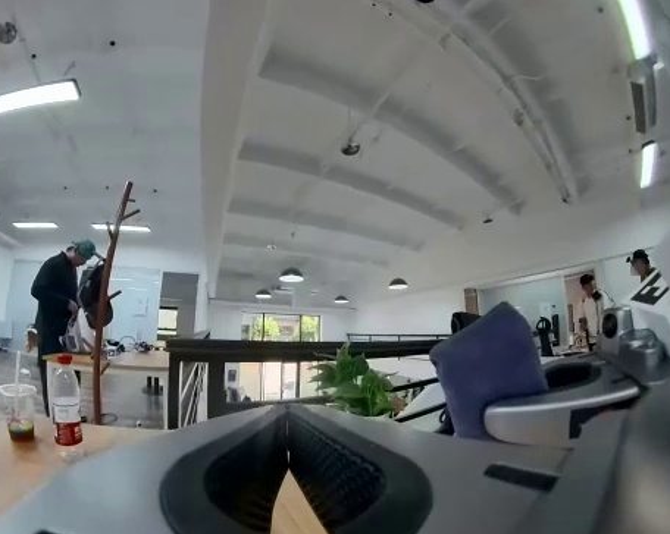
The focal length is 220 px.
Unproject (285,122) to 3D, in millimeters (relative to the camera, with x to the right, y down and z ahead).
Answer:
(-566, -1926, 2687)

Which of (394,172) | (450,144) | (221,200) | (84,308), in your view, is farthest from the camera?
(394,172)

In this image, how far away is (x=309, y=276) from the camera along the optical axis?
596.9 cm

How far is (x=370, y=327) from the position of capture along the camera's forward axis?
605.7 centimetres

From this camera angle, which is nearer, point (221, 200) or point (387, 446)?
point (387, 446)

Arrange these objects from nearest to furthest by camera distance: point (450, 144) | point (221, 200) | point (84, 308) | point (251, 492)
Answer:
1. point (251, 492)
2. point (84, 308)
3. point (221, 200)
4. point (450, 144)

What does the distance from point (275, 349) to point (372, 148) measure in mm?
3406

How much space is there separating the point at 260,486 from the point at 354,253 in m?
6.09

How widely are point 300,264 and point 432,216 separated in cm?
339.7

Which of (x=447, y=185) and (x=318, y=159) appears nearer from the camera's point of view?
(x=318, y=159)

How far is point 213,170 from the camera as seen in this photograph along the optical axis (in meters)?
1.37

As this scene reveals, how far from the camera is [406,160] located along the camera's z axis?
3552 mm

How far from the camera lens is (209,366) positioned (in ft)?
2.01

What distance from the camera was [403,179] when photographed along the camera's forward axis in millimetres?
4035

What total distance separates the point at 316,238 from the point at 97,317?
504.9 centimetres

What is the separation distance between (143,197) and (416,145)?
4842mm

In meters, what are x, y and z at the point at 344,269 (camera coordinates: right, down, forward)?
(0.272, 0.057, 6.349)

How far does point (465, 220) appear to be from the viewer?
5.45 m

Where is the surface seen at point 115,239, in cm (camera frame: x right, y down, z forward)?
(-92.1, -15.7, 67.6)

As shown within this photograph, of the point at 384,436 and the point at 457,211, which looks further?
the point at 457,211

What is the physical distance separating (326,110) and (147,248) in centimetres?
452.0

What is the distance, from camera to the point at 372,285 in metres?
6.49

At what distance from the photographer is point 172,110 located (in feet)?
6.71
